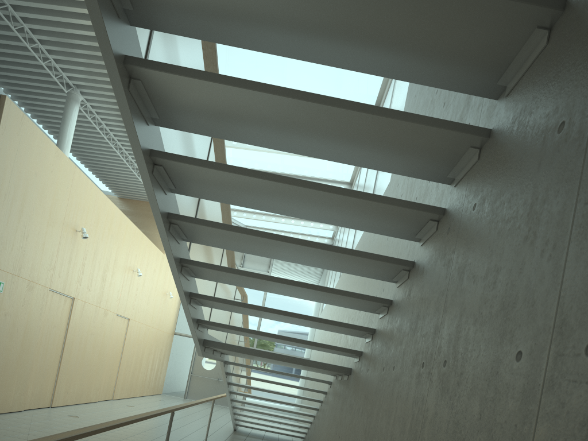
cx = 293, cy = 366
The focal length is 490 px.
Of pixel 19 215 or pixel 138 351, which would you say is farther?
pixel 138 351

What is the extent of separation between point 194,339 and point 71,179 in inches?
202

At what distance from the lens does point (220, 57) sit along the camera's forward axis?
24.3ft

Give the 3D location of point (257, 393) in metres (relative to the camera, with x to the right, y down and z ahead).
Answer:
(-1.25, 0.93, 16.68)

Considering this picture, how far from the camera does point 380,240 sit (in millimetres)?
4629

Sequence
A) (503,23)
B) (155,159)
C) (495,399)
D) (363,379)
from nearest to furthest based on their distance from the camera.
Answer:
1. (495,399)
2. (503,23)
3. (155,159)
4. (363,379)

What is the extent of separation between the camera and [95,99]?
327 inches

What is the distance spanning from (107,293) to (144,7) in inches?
358

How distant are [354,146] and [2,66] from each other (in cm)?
790

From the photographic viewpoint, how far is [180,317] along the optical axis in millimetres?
16706

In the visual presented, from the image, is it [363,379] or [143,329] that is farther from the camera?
[143,329]

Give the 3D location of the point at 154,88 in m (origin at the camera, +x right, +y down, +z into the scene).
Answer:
(-0.60, -1.20, 2.11)

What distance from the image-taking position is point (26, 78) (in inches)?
309

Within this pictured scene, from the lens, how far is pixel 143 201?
1380cm

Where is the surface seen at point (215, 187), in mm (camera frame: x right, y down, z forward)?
(-437, -990, 2697)

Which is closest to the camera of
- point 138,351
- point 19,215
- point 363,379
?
point 363,379

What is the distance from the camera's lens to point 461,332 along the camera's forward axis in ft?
6.10

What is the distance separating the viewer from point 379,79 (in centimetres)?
747

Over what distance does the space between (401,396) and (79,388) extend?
8.76 meters

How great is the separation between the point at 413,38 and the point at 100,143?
394 inches

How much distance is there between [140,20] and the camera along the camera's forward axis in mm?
1923

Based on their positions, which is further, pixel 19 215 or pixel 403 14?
pixel 19 215

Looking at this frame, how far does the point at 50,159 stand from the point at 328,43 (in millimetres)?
6830
